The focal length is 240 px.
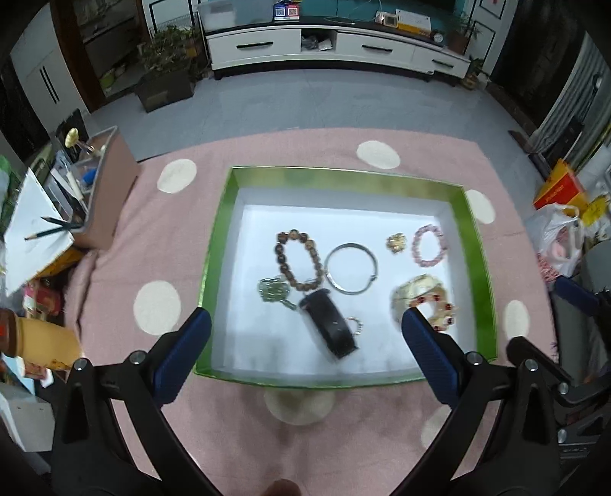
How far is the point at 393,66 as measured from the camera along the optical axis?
130.7 cm

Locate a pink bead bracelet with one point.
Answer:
(430, 245)

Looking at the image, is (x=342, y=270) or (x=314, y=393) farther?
(x=342, y=270)

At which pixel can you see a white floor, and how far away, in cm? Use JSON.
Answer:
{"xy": [254, 102], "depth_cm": 114.0}

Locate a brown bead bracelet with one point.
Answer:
[296, 260]

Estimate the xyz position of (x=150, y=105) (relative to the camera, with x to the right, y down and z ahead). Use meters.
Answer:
(-1.034, -0.909, 1.108)

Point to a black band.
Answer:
[331, 330]

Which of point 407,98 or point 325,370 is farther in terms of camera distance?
point 407,98

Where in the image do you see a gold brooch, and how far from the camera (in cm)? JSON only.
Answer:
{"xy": [397, 243], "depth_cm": 26.5}

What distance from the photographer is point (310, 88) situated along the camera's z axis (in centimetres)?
121.7

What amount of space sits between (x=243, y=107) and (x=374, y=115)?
72.8 cm

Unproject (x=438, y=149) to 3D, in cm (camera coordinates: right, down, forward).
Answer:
(25.2, -17.4, 36.7)

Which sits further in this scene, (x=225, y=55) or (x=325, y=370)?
(x=225, y=55)

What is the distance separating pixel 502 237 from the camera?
0.291 metres

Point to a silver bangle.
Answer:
[351,268]

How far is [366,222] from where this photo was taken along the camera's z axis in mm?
291

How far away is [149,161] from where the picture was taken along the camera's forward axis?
337 mm

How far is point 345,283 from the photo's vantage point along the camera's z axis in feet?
0.840

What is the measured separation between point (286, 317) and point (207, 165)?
0.257 metres

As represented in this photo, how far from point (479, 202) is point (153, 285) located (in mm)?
511

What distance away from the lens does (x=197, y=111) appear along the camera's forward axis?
3.649ft

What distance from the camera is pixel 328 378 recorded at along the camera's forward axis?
0.208 meters

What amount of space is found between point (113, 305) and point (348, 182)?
34.1 centimetres
